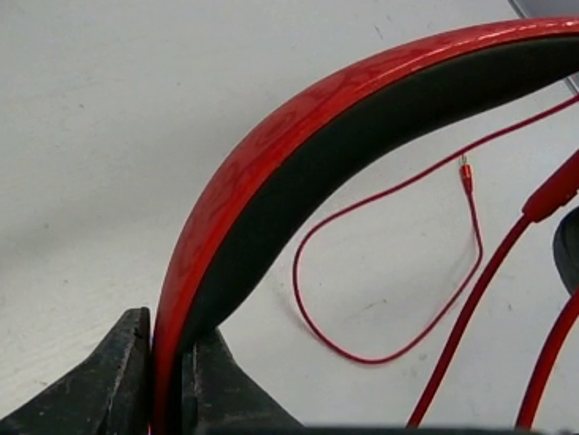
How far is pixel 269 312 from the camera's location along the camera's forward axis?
0.42 meters

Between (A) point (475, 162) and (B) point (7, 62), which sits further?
(A) point (475, 162)

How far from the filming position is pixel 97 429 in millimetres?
72

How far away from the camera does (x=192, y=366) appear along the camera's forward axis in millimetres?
101

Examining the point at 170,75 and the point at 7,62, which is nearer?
the point at 7,62

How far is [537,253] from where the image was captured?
21.92 inches

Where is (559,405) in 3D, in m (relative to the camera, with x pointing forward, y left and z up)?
(0.499, -0.204, -0.145)

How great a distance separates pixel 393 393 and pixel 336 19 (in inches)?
12.82

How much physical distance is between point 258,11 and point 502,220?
0.886ft

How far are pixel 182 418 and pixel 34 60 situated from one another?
0.40 metres

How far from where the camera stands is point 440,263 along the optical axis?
50.6 cm

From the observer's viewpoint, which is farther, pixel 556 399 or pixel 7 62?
pixel 556 399

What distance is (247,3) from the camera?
1.746ft

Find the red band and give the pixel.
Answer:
(333, 109)

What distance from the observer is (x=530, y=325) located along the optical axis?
52.1 cm

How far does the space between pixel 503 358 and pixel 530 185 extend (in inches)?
6.78

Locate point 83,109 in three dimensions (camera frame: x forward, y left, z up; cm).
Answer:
(42.2, 14.4, 7.5)

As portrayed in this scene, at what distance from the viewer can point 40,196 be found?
0.38 metres
